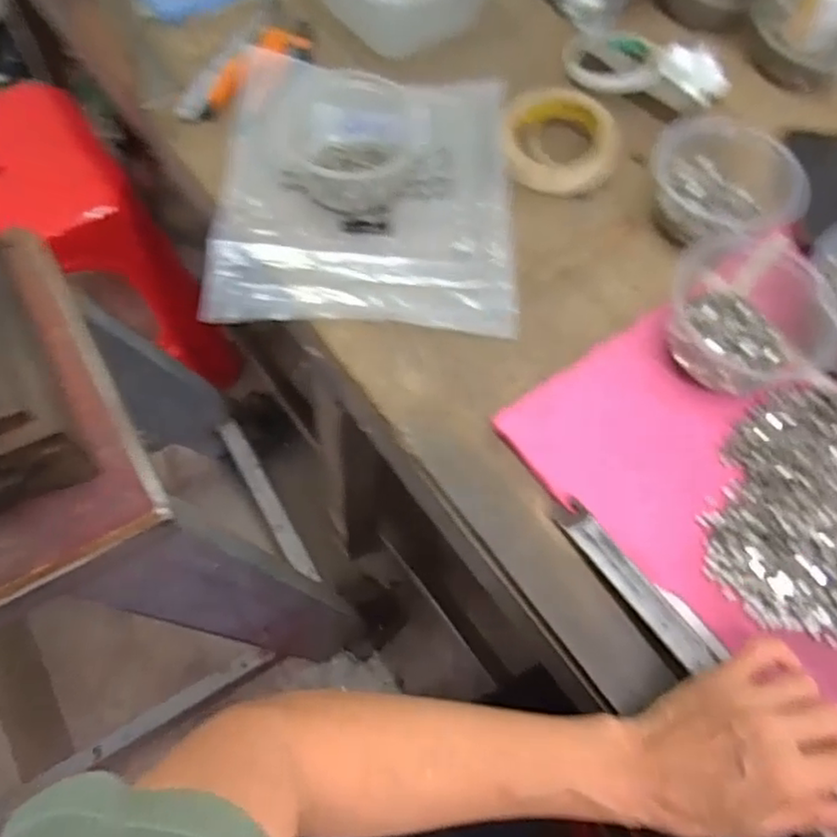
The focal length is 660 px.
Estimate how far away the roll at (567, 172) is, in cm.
58.3
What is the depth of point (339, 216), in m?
0.54
